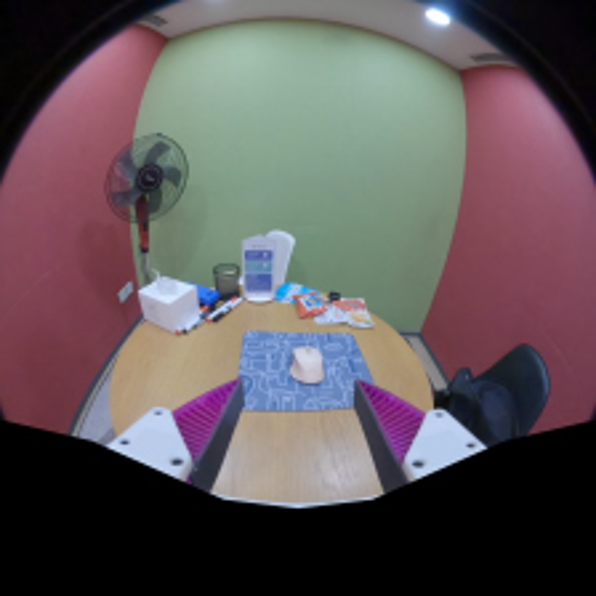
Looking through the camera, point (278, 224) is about 1418 mm away.
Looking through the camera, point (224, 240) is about 1446 mm away.
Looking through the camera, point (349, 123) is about 1097 mm away.
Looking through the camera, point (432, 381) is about 1446 mm away.
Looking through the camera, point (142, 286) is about 1563 mm away.
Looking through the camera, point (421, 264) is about 1573 mm away.
